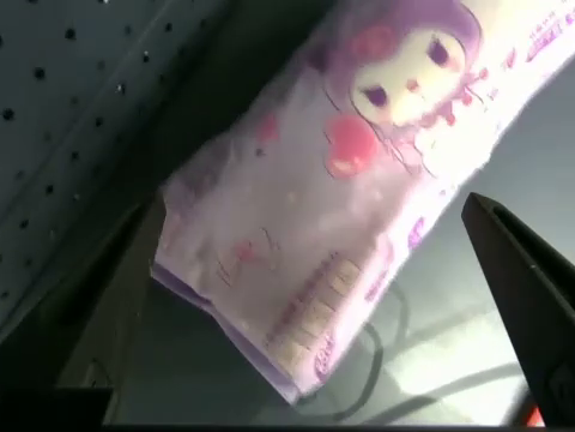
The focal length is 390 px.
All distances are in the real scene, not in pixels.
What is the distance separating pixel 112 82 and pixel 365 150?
17.8 centimetres

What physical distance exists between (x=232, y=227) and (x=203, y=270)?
0.02 meters

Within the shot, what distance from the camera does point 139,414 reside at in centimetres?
23.8

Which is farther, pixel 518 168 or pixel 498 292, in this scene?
pixel 518 168

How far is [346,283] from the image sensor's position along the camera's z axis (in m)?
0.14

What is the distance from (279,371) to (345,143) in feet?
0.28

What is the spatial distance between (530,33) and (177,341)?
0.770ft

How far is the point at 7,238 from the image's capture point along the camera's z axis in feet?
0.77

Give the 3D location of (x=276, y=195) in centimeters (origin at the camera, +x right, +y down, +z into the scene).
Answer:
(-0.4, -0.7, 14.4)

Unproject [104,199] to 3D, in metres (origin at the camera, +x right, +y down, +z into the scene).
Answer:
(-0.125, -0.011, 0.270)

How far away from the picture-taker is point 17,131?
20.8 centimetres

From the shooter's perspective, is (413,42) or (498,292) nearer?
(498,292)

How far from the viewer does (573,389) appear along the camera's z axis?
0.09 metres

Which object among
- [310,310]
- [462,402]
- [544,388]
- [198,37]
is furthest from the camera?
[198,37]

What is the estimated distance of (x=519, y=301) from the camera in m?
0.10

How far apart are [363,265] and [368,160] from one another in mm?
37

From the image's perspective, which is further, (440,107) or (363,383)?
(363,383)

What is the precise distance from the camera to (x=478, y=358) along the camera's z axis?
0.22 metres

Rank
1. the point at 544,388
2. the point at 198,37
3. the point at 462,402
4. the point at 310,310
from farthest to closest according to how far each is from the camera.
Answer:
the point at 198,37 → the point at 462,402 → the point at 310,310 → the point at 544,388

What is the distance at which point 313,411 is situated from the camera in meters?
0.22

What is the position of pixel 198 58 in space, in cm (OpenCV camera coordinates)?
(-6.3, -11.1, 28.0)

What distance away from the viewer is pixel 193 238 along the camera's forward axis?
15.4 cm

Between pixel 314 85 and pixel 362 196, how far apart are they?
5.0cm
